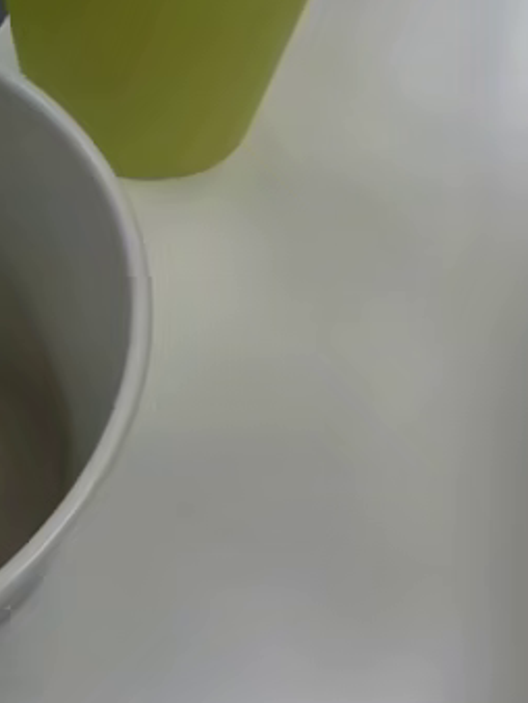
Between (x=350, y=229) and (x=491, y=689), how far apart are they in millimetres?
293

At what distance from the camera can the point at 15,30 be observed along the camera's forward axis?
1.532 feet

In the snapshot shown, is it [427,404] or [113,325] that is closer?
[113,325]

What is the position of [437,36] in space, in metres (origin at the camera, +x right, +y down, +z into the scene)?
(0.139, -0.252, 0.647)

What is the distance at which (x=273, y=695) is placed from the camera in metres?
0.416

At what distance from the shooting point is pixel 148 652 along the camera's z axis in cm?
41.3

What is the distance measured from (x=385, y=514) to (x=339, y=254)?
0.568 ft

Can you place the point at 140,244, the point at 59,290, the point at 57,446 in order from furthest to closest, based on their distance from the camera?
the point at 57,446 > the point at 59,290 > the point at 140,244

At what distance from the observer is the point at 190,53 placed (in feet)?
1.376

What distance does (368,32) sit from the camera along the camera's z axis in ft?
2.074

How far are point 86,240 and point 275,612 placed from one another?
0.245 m

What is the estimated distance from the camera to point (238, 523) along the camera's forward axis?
1.475ft

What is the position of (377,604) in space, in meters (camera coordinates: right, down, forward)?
(0.062, 0.138, 0.446)

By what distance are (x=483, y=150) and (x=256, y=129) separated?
0.172 meters

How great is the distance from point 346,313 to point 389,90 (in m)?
0.198

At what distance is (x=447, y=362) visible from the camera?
520mm

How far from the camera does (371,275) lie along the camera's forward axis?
536 mm

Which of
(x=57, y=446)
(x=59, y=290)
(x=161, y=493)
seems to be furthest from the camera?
(x=161, y=493)

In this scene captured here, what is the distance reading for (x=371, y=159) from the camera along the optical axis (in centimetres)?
57.9

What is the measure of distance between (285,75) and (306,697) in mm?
418

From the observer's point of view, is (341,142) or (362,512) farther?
(341,142)

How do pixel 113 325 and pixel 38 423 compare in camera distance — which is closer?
pixel 113 325

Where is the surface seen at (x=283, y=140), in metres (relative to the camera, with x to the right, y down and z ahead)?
(0.014, -0.147, 0.569)
